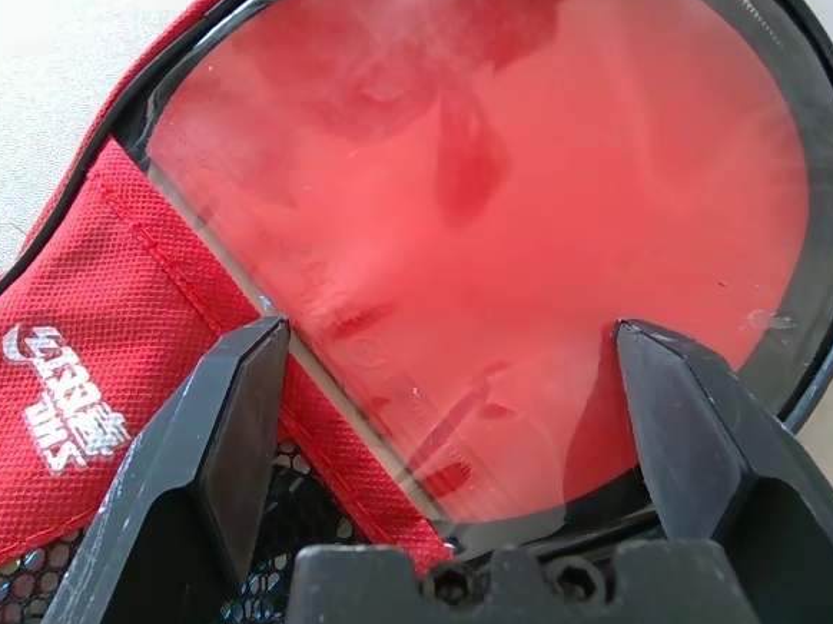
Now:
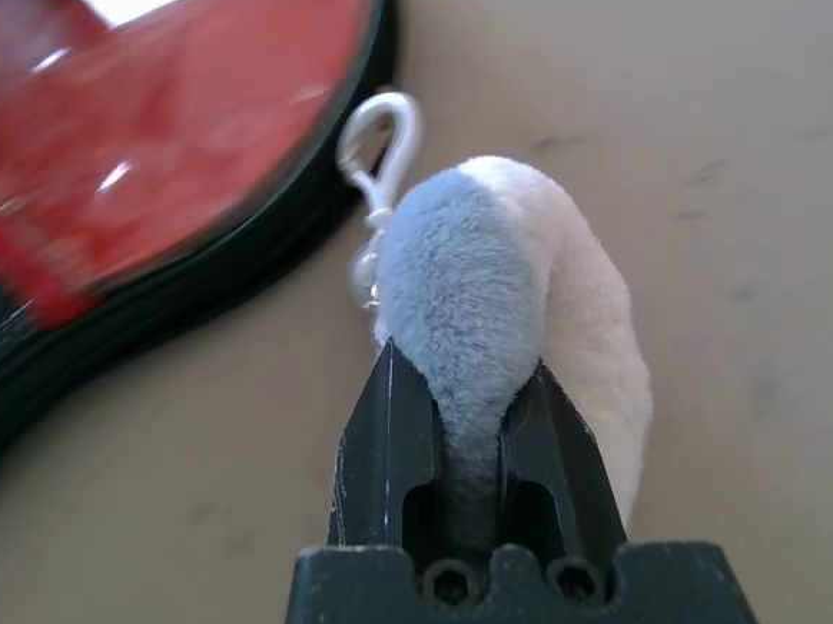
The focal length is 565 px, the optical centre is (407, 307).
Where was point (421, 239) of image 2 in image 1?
out of view
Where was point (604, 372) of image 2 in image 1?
out of view
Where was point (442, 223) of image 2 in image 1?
out of view
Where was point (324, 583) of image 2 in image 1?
on the gripper
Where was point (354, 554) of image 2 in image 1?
on the gripper
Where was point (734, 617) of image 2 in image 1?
on the gripper
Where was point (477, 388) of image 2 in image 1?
out of view
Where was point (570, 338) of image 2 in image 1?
out of view
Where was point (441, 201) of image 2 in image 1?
out of view
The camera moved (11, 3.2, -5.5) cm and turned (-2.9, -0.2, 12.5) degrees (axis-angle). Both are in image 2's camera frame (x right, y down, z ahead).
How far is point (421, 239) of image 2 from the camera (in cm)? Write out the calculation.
Same point in image 1: out of view, so can't triangulate
Depth by eye ≈ 10.5 cm
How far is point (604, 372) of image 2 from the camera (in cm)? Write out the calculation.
Same point in image 1: out of view, so can't triangulate
Depth by eye ≈ 11.4 cm
